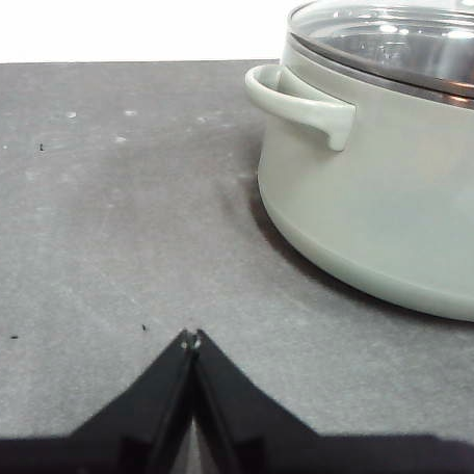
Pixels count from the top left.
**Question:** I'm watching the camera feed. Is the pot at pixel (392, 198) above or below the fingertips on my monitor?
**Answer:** above

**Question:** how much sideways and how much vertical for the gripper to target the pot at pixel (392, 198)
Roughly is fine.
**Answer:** 10 centimetres to the right, then 1 centimetre up

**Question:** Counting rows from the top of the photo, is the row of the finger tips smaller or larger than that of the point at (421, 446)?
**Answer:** smaller

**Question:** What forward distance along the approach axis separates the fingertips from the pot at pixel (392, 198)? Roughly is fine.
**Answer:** 12 centimetres

